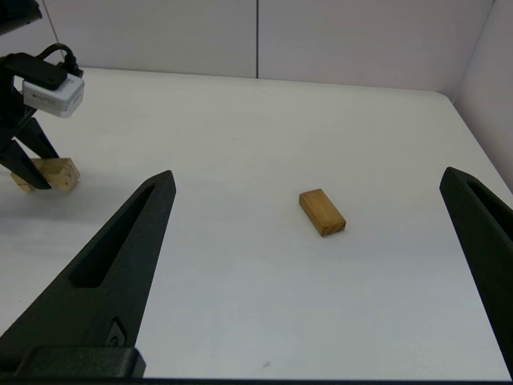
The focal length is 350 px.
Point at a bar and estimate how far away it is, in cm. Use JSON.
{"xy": [322, 212], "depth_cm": 37.0}
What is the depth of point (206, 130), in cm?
52.3
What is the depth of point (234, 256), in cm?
33.7
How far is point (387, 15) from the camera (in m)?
0.556
